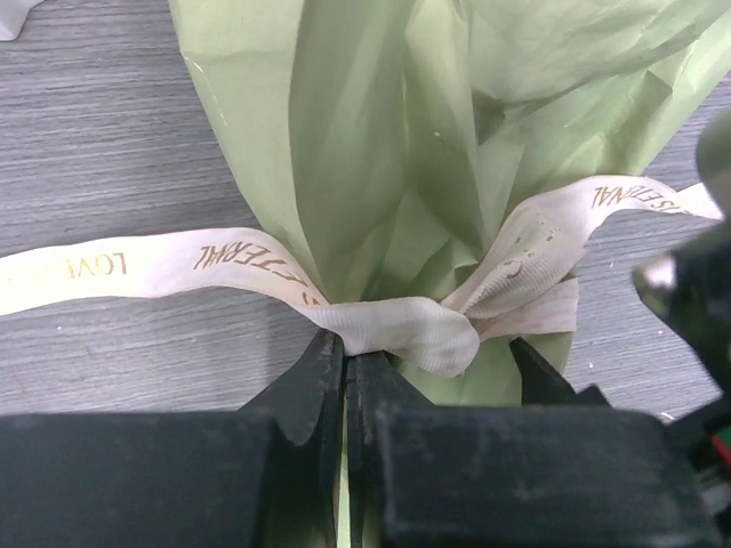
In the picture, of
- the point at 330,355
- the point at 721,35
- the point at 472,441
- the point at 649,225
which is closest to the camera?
the point at 472,441

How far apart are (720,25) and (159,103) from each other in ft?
0.73

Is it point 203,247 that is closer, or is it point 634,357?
point 203,247

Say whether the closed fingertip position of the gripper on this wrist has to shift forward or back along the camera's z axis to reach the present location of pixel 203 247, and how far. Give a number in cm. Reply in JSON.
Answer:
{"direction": "forward", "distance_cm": 6.6}

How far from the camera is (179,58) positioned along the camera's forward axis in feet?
0.69

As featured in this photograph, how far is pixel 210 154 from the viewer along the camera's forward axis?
0.714 feet

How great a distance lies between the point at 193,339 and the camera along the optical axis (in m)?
0.23

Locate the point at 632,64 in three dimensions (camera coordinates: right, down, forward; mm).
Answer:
(92, -73, 173)

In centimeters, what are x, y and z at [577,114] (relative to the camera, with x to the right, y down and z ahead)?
(8.2, -6.2, 19.3)

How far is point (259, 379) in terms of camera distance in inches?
9.27

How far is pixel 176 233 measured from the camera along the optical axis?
217mm

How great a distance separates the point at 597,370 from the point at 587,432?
26.6 centimetres

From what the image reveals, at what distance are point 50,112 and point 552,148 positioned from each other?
209 mm

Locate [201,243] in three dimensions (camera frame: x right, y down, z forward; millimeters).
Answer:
(-72, -13, 215)

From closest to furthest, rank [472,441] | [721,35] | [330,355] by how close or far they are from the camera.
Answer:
1. [472,441]
2. [330,355]
3. [721,35]

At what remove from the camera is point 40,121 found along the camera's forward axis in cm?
20.2

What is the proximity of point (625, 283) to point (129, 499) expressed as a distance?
0.28 m

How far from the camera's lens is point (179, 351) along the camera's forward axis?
8.90 inches

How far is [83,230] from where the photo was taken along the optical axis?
211 millimetres

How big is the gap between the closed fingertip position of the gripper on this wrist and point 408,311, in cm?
3.5

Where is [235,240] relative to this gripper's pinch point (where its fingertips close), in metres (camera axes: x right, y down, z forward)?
(-0.050, -0.034, 0.067)

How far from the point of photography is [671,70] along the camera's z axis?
0.616 ft

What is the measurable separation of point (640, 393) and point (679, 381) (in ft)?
0.08

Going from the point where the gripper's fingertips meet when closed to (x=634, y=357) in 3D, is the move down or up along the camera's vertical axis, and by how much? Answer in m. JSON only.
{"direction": "down", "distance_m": 0.028}

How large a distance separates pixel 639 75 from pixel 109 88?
0.702 ft

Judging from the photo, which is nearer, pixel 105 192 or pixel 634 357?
pixel 105 192

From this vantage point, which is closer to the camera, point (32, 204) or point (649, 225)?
point (32, 204)
